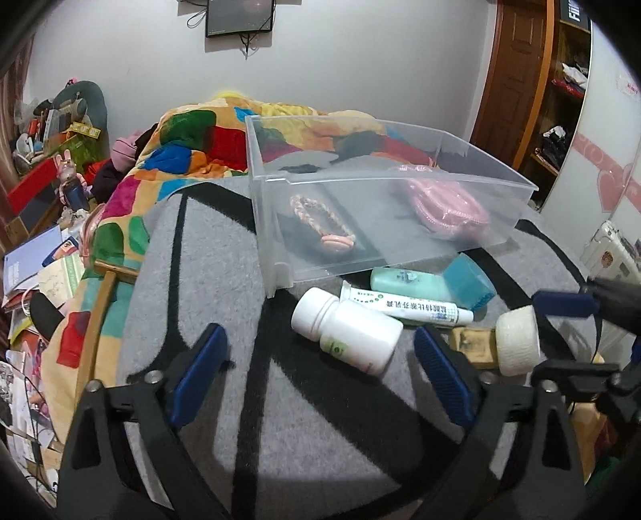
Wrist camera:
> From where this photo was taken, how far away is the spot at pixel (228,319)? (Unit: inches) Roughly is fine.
5in.
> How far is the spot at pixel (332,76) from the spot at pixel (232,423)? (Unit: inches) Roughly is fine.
72in.
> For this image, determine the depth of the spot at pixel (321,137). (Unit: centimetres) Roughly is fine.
24cm.
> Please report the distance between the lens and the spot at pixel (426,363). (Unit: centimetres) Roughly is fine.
9cm.
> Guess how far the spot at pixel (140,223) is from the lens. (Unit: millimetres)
350mm.
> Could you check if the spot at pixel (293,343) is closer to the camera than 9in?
Yes.
